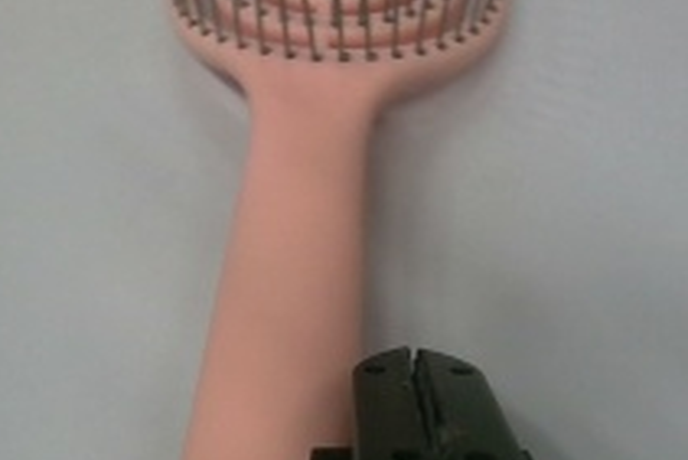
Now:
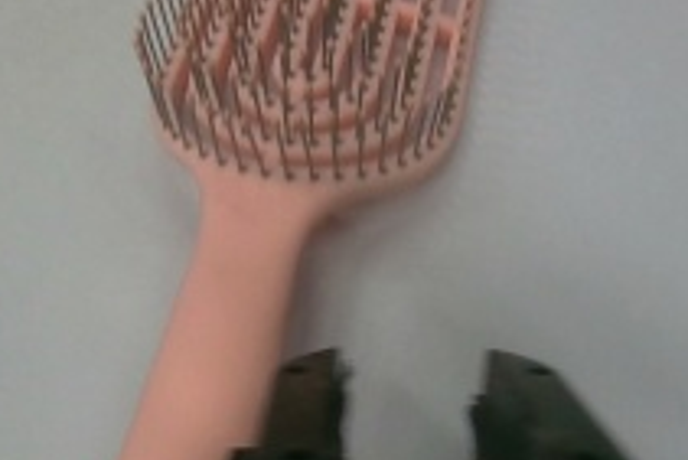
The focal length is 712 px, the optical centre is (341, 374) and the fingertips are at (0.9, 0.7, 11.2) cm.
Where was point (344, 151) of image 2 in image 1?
[396, 30]
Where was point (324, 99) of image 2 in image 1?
out of view
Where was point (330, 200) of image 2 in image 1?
[393, 79]
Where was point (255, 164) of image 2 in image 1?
[304, 51]
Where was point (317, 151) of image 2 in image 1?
[368, 32]
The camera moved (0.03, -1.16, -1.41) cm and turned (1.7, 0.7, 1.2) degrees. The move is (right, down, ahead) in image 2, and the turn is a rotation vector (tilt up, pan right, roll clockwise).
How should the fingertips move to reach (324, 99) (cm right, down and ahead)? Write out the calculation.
Same point in image 1: out of view, so can't triangulate
Depth ≈ 15.3 cm
Right of the camera = (x − centre x) × depth / focal length = (324 − 341) × 15.3 / 712 = -0.4 cm
Down from the camera = (y − centre y) × depth / focal length = (99 − 374) × 15.3 / 712 = -5.9 cm
Offset = (right, down, depth) − fingertips = (-0.4, -5.9, 15.3) − (0.9, 0.7, 11.2) = (-1.3, -6.6, 4.1) cm
Would closing now pinch that exact spot? no
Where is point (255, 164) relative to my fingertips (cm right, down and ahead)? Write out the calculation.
Same point in image 1: (304, 51)
Lens distortion: small
Without the rotation = (304, 51) rotated by (-1.7, -0.7, -1.2) degrees = (289, 77)
Parallax in y = 77 − 164 = -87 px
Pixels from centre = 77 − 374 = -297 px
Depth = (focal length × move down − pixels from centre × move ahead) / parallax = (712 × (-1.16) − (-297) × (-1.41)) / (-87) = (-825.92 − 418.77) / (-87) = -1244.69 / (-87) = 14.3 cm
Right of the camera = (x − centre x) × depth / focal length = (255 − 341) × 14.3 / 712 = -1.7 cm
Down from the camera = (y − centre y) × depth / focal length = (164 − 374) × 14.3 / 712 = -4.2 cm
Offset = (right, down, depth) − fingertips = (-1.7, -4.2, 14.3) − (0.9, 0.7, 11.2) = (-2.6, -4.9, 3.1) cm
Would closing now pinch that exact spot? no
